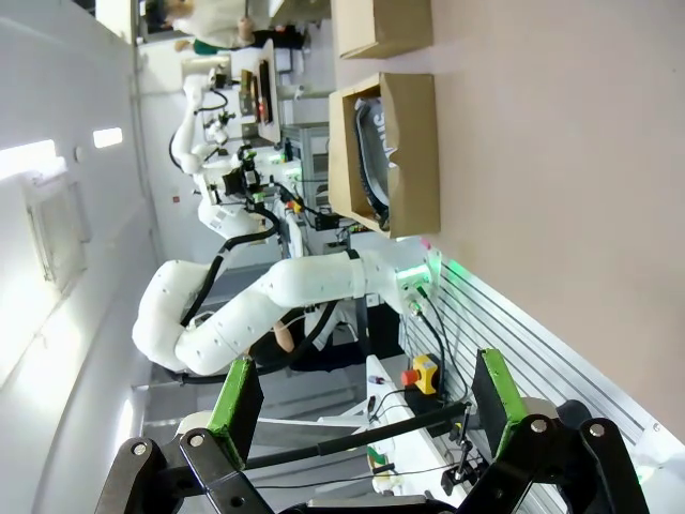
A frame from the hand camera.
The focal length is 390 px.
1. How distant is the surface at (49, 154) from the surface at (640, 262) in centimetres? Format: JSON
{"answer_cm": 329.3}
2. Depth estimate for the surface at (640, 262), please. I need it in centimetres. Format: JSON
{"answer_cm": 25.9}
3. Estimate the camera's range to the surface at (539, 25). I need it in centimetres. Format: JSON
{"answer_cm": 30.2}
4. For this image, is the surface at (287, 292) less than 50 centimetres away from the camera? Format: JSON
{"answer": false}
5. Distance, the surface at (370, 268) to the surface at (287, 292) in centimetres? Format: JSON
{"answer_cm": 20.3}
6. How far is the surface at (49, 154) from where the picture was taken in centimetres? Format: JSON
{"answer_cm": 228.0}
